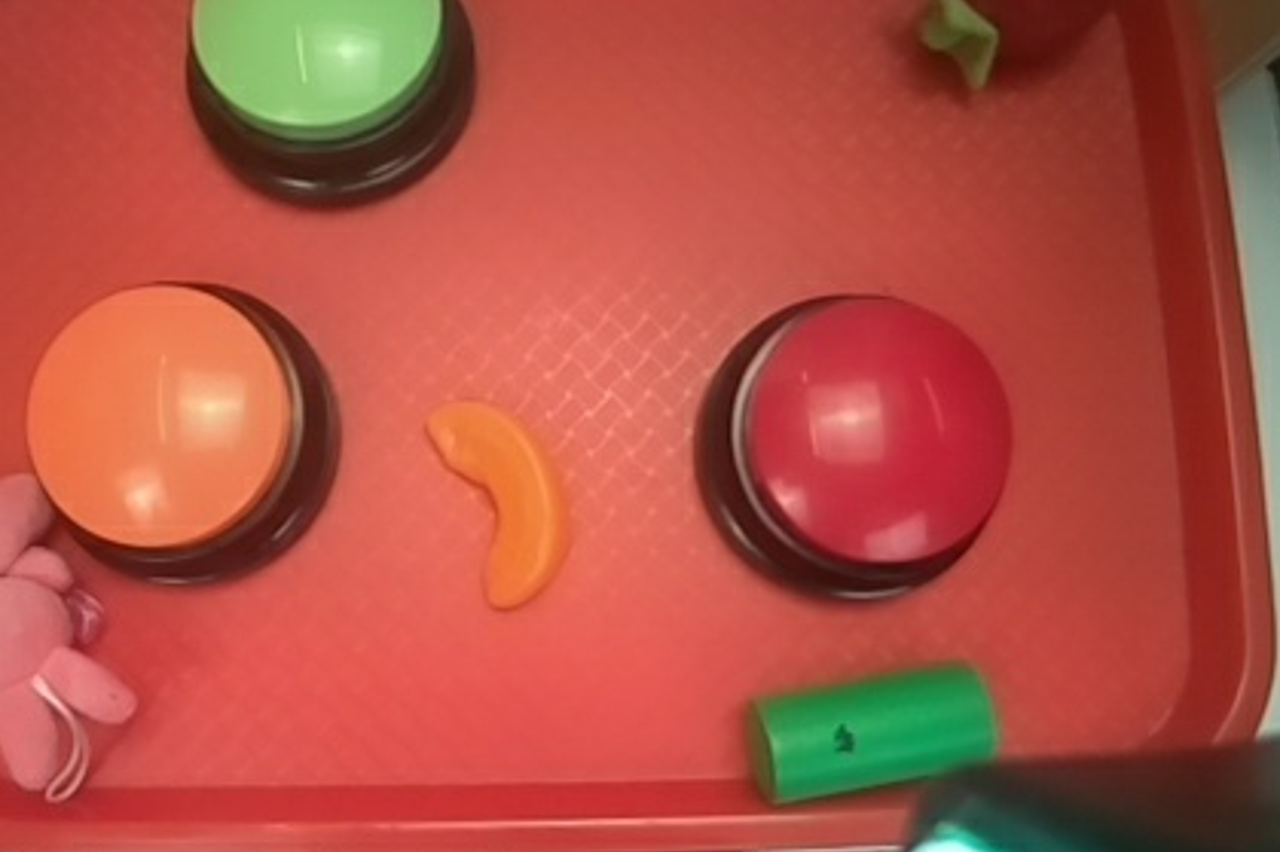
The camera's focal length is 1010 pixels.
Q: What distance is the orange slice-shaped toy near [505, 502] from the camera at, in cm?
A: 29.1 centimetres.
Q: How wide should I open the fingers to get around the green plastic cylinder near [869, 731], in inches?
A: 1.1 inches.
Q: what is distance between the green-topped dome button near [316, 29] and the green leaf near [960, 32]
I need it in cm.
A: 18.6 centimetres.
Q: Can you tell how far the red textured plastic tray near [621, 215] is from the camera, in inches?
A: 12.0 inches.
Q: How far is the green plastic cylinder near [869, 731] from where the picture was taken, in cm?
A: 26.4 centimetres.
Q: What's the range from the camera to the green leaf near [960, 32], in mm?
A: 286 millimetres.
